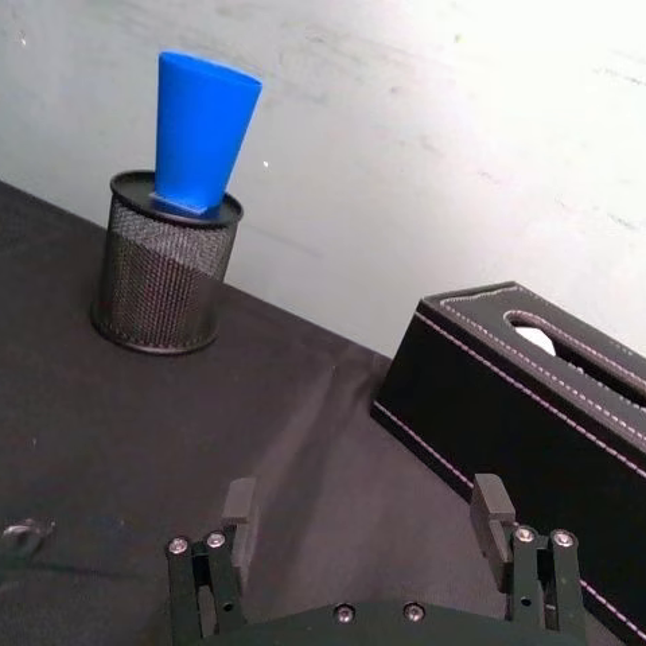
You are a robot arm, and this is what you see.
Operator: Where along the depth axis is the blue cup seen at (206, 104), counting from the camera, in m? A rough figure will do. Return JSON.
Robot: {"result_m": 0.30}
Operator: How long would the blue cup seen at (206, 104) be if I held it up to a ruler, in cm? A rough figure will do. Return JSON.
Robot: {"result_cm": 10}
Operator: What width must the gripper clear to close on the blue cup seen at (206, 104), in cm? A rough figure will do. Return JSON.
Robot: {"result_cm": 5}
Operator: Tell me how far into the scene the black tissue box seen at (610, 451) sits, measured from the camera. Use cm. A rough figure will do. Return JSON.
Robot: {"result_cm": 26}
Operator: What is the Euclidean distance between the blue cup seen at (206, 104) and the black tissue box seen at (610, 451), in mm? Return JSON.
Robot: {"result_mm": 283}
